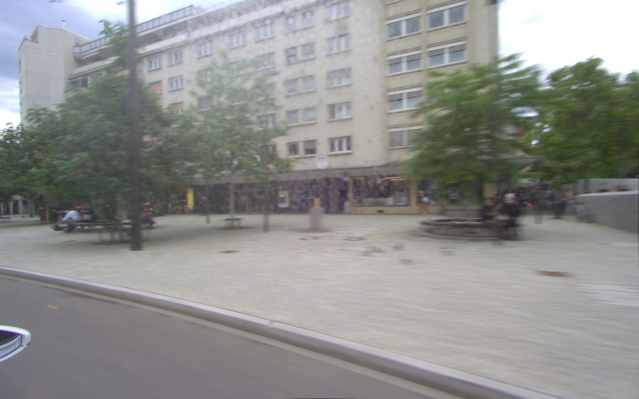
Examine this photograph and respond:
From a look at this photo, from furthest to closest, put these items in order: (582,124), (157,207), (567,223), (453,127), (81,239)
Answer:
1. (157,207)
2. (582,124)
3. (567,223)
4. (81,239)
5. (453,127)

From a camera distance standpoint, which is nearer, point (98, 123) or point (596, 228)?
point (98, 123)

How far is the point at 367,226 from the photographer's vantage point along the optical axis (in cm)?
1693

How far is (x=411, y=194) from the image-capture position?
25.5 m

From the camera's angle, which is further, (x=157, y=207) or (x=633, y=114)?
(x=157, y=207)

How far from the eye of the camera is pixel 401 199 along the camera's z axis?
26078 millimetres

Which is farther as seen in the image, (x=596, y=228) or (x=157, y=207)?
(x=157, y=207)

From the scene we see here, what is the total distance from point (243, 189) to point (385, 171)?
16467mm

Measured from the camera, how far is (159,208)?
103 ft

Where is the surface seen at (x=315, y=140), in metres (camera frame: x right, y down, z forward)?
(-0.43, -5.60, 28.98)

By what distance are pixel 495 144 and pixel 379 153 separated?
1503 centimetres

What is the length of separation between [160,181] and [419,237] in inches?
383

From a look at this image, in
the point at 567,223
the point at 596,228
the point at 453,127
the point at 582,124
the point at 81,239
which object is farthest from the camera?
the point at 582,124

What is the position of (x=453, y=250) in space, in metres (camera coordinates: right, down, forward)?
(3.88, 1.26, 9.49)

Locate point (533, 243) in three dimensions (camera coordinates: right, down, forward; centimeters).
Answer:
(676, 114, 1035)

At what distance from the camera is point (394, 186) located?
33.7m

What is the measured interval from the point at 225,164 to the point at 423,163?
8923 millimetres

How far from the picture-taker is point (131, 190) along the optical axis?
10.6m

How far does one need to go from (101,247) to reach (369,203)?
20342mm

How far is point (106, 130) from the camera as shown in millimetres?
11283

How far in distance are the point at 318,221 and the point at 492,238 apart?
7545mm

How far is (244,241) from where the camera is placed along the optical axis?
1254 cm

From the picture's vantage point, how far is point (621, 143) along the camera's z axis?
71.6ft
